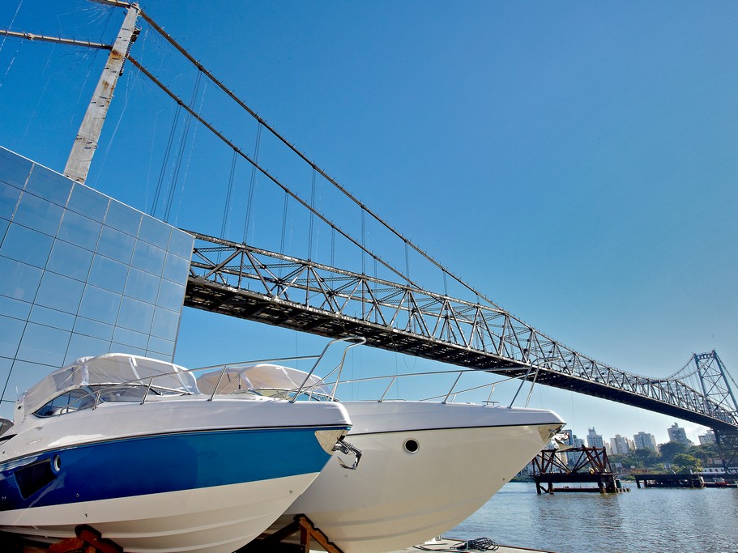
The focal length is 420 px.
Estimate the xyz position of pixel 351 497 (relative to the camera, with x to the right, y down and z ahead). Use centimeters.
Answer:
(-26, 329, 623)

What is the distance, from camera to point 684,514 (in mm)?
24306

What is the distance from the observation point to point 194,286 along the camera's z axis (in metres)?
21.4

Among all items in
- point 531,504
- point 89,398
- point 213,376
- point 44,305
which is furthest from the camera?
point 531,504

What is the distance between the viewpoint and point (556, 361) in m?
51.6

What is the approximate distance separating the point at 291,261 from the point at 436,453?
67.3 feet

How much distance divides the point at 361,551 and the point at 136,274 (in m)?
12.1

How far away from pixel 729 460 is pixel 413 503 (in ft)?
336

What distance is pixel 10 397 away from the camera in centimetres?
1096

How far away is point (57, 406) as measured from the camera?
553cm

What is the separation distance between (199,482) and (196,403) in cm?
82

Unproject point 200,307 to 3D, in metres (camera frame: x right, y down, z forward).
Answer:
(-10.04, 1.85, 24.60)

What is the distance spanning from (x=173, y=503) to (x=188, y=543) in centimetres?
87

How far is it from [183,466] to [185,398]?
0.85 meters

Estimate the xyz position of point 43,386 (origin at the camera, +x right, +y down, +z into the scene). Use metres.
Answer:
(-4.82, 1.63, 6.02)

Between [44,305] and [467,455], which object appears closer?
[467,455]

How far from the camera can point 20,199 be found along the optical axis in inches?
471

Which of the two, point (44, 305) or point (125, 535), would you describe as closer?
point (125, 535)

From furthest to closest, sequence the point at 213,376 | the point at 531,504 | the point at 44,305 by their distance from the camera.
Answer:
the point at 531,504, the point at 44,305, the point at 213,376

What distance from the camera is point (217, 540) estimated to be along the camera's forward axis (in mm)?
4883

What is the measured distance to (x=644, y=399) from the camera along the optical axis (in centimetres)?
5893

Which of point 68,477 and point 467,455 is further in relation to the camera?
point 467,455

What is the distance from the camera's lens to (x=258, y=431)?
457 centimetres
